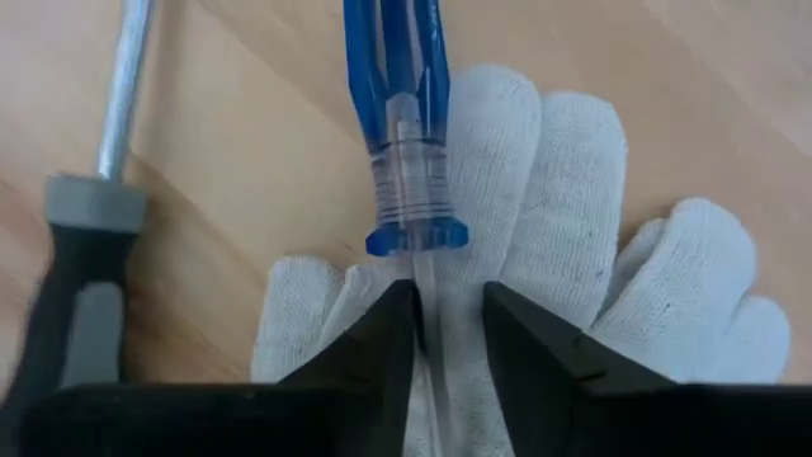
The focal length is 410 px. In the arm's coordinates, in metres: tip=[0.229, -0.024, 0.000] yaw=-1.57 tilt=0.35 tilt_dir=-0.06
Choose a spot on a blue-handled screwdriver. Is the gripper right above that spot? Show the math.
Blue-handled screwdriver: pixel (405, 114)
Where the gripper would land: (452, 299)
Gap right in the picture ≈ -0.013 m
Gap up in the picture ≈ 0.045 m
Picture right, in the arm's axes = (cos(yaw), sin(yaw)) = (cos(-1.57), sin(-1.57)) = (0.001, -1.000)
Picture up, in the arm's axes = (-sin(yaw), cos(yaw)) = (1.000, 0.001)
Move = gap right × picture right + gap up × picture up = -0.013 × (0.001, -1.000) + 0.045 × (1.000, 0.001) = (0.045, 0.013) m
Goal = tip + move = (0.229, -0.024) + (0.045, 0.013) = (0.274, -0.011) m
Distance to move = √(0.045² + 0.013²) = 0.047 m
Lined up (within 0.02 m)? 0.047 ≥ 0.02, so no
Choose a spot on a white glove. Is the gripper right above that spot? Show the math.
White glove: pixel (596, 292)
Where the gripper would land: (452, 299)
Gap right in the picture ≈ 0.035 m
Gap up in the picture ≈ 0.003 m
Picture right, in the arm's axes = (cos(yaw), sin(yaw)) = (cos(-1.57), sin(-1.57)) = (0.001, -1.000)
Picture up, in the arm's axes = (-sin(yaw), cos(yaw)) = (1.000, 0.001)
Move = gap right × picture right + gap up × picture up = 0.035 × (0.001, -1.000) + 0.003 × (1.000, 0.001) = (0.003, -0.035) m
Goal = tip + move = (0.229, -0.024) + (0.003, -0.035) = (0.232, -0.059) m
Distance to move = √(0.003² + (-0.035)²) = 0.035 m
Lined up (within 0.02 m)? 0.035 ≥ 0.02, so no
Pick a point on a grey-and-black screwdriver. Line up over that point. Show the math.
Grey-and-black screwdriver: pixel (83, 254)
Where the gripper would land: (452, 299)
Gap right in the picture ≈ -0.091 m
Gap up in the picture ≈ 0.012 m
Picture right, in the arm's axes = (cos(yaw), sin(yaw)) = (cos(-1.57), sin(-1.57)) = (0.001, -1.000)
Picture up, in the arm's axes = (-sin(yaw), cos(yaw)) = (1.000, 0.001)
Move = gap right × picture right + gap up × picture up = -0.091 × (0.001, -1.000) + 0.012 × (1.000, 0.001) = (0.012, 0.091) m
Goal = tip + move = (0.229, -0.024) + (0.012, 0.091) = (0.241, 0.067) m
Distance to move = √(0.012² + 0.091²) = 0.092 m
Lined up before the move (within 0.02 m)? 0.092 ≥ 0.02, so no
